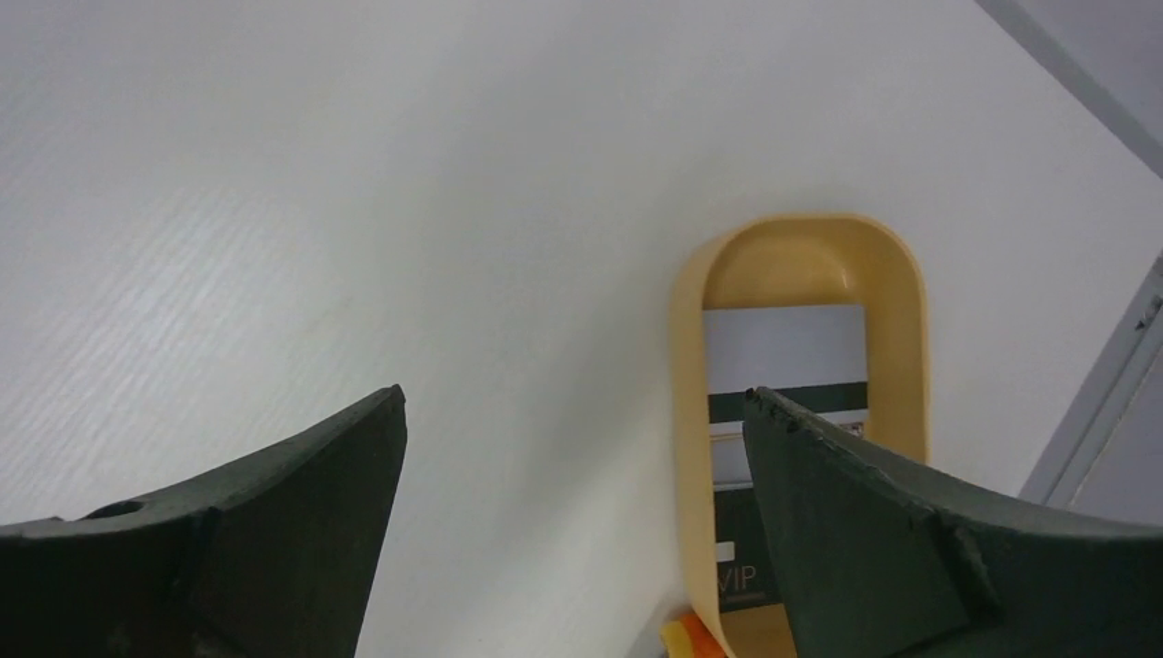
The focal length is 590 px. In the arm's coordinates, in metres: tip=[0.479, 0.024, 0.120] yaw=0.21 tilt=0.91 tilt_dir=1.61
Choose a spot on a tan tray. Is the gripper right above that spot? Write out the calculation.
Tan tray: pixel (797, 259)
Going straight down, the gripper lands at: (520, 370)
Gap right in the picture ~ 0.126 m
Gap up in the picture ~ 0.050 m
Picture right, in the arm's axes = (cos(yaw), sin(yaw)) = (cos(0.21), sin(0.21)) = (0.978, 0.208)
Picture up, in the arm's axes = (-sin(yaw), cos(yaw)) = (-0.208, 0.978)
Move = gap right * picture right + gap up * picture up = 0.126 * (0.978, 0.208) + 0.050 * (-0.208, 0.978) = (0.113, 0.075) m
Target = tip + move = (0.479, 0.024) + (0.113, 0.075) = (0.592, 0.099) m
Distance to move = sqrt(0.113**2 + 0.075**2) = 0.136 m
Lined up (within 0.02 m)? 0.136 >= 0.02, so no
